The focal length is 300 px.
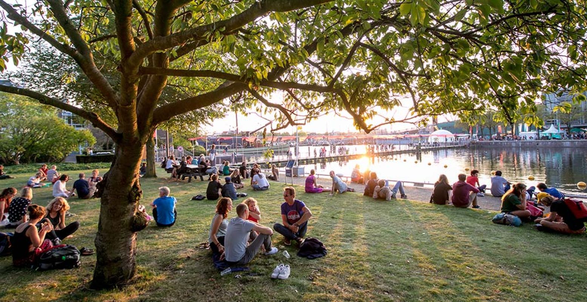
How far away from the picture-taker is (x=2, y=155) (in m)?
24.8

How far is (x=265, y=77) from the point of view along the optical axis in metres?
3.81

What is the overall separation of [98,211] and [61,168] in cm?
2007

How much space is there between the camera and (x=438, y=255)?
5305mm

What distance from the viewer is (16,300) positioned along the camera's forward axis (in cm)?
383

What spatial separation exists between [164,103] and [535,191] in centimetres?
1748

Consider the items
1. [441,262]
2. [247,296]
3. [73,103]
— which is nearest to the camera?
[247,296]

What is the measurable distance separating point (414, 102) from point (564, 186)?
24.3 metres

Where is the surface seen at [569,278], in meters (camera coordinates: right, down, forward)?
(3.98, 1.85, 4.39)

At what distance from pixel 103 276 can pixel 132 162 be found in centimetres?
160

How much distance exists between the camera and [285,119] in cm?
525

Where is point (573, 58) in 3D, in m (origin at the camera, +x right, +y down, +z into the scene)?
(2.86, -0.94, 3.10)

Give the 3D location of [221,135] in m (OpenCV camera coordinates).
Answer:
(-16.11, -3.52, 68.25)

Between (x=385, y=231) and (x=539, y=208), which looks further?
(x=539, y=208)

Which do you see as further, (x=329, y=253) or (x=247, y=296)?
(x=329, y=253)

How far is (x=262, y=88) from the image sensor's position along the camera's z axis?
618 cm

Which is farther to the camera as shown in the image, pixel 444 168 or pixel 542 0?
pixel 444 168

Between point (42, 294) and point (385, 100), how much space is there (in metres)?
5.20

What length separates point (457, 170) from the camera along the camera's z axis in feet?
103

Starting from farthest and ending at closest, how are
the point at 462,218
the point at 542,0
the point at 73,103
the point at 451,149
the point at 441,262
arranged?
the point at 451,149, the point at 73,103, the point at 462,218, the point at 441,262, the point at 542,0

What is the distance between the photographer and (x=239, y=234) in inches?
186

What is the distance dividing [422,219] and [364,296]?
464 cm

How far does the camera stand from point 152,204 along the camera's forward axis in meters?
7.71
